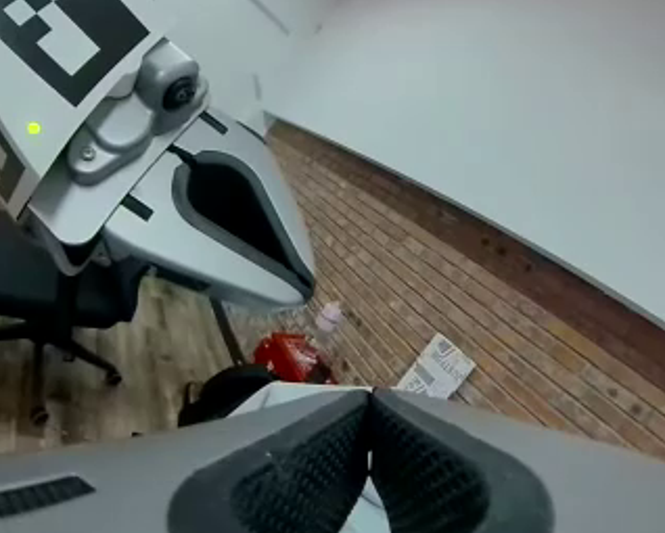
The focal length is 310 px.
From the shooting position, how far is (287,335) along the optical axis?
158.6cm

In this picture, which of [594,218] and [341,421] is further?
[594,218]

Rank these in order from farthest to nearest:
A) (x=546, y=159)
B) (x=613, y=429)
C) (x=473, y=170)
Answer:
(x=473, y=170) > (x=546, y=159) > (x=613, y=429)

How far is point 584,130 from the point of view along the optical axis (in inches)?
35.02

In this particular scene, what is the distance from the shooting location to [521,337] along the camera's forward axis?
1.005 meters

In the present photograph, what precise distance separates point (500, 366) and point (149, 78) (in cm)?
121.7

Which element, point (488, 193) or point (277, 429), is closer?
point (277, 429)

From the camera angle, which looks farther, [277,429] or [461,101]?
[461,101]

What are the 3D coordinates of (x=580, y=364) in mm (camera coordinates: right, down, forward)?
(798, 342, 846)

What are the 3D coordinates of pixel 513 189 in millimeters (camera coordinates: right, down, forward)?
(663, -279, 1031)

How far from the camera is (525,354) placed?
38.53 inches

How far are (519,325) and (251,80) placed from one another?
9.810 feet

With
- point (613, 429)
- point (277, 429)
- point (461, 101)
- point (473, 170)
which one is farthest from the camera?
point (461, 101)

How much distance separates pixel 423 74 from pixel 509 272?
1.210m

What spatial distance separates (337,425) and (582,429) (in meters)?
1.149

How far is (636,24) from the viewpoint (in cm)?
77.7

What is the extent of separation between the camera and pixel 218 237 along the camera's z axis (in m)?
0.143

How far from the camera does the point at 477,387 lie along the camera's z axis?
3.468 ft

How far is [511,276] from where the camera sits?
1093mm

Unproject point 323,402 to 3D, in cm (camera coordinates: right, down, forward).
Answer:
(-0.4, 4.4, 10.0)

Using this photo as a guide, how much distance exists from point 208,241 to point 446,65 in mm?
1815

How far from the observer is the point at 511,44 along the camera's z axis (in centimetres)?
120.6

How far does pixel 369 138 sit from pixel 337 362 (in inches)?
46.74
